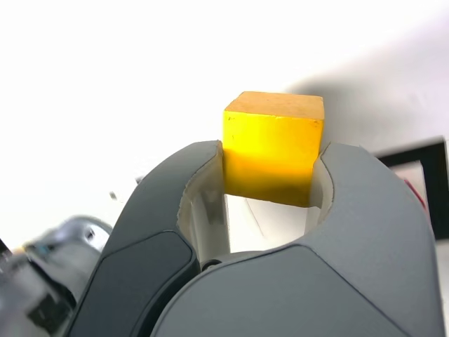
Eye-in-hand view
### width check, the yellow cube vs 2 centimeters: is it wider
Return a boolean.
True

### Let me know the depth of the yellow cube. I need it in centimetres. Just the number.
10.7

